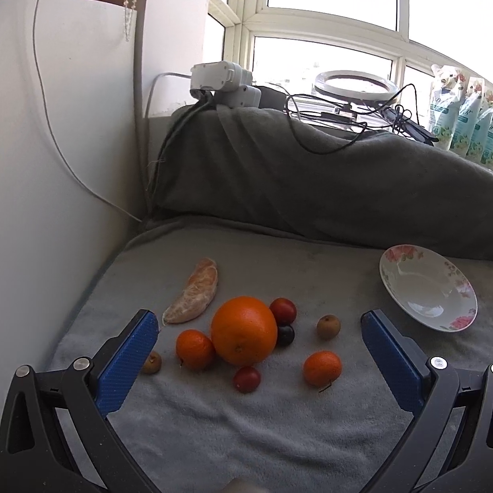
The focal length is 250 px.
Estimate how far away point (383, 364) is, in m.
0.080
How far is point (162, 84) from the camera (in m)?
0.357
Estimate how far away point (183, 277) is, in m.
0.318
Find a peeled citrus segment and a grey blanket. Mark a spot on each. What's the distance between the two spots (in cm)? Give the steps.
Peeled citrus segment: at (192, 297), depth ~ 26.4 cm
Grey blanket: at (265, 433), depth ~ 16.1 cm
Difference in the image plane ~ 12.9 cm
Depth difference = 26.4 - 16.1 = 10.3 cm
Straight-line distance = sqrt(difference in the image plane**2 + depth difference**2) = sqrt(12.9**2 + 10.3**2) = 16.5 cm
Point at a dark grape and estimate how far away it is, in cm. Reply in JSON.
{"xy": [286, 335], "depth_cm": 24.2}
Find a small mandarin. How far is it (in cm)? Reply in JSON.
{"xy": [194, 349], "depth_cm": 20.2}
